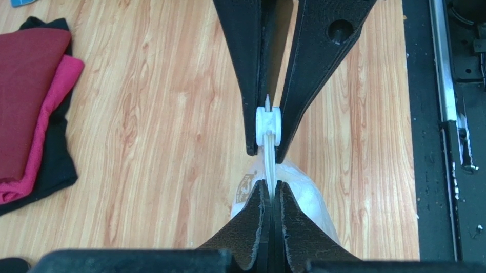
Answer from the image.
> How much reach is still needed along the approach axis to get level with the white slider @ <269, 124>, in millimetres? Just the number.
13
